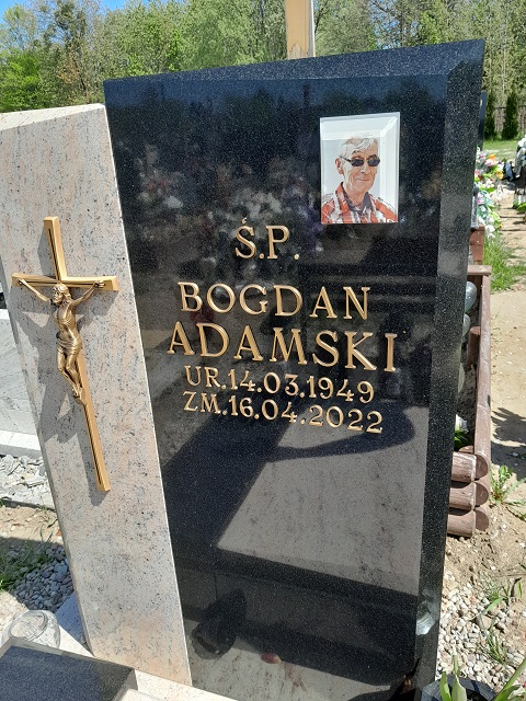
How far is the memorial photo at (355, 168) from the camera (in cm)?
62.2
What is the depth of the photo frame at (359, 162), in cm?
62.2
